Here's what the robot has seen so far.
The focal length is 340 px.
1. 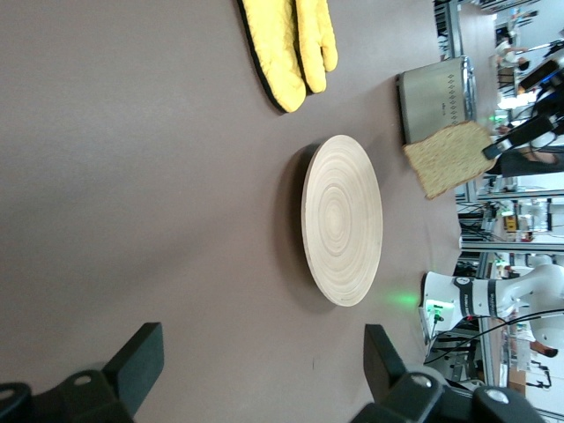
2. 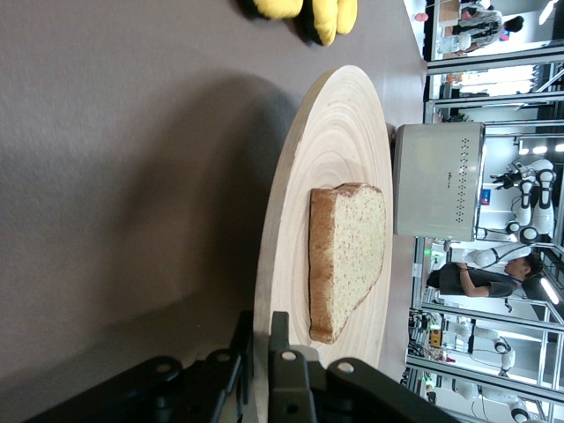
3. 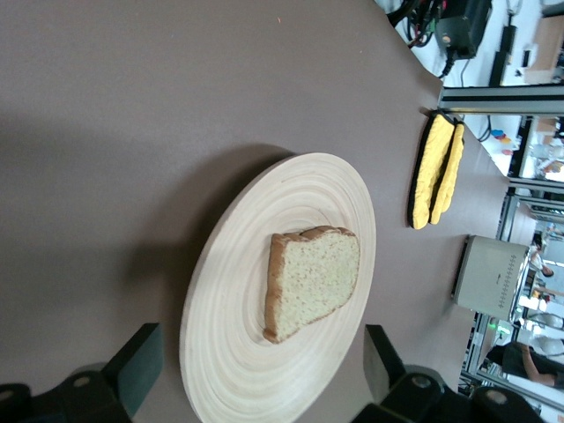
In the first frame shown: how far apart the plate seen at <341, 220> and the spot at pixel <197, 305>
34.9cm
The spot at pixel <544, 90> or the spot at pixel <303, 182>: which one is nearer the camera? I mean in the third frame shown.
the spot at pixel <303, 182>
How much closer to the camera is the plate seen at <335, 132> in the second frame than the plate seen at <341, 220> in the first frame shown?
39.1cm
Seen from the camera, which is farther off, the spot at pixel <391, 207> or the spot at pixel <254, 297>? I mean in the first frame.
the spot at pixel <391, 207>
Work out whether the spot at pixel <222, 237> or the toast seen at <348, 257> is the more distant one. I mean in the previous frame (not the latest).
the toast seen at <348, 257>
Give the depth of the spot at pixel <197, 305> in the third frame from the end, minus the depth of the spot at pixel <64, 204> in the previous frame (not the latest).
26.1cm
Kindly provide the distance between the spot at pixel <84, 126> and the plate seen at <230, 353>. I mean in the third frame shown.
22.8cm
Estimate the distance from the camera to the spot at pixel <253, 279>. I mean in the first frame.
46.4cm
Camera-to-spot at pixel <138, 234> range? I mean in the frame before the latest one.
15.5cm
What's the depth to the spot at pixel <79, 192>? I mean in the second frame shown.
12.9cm
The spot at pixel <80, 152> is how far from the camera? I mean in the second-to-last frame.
12.8cm
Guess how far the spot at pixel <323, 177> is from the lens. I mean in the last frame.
36.0cm
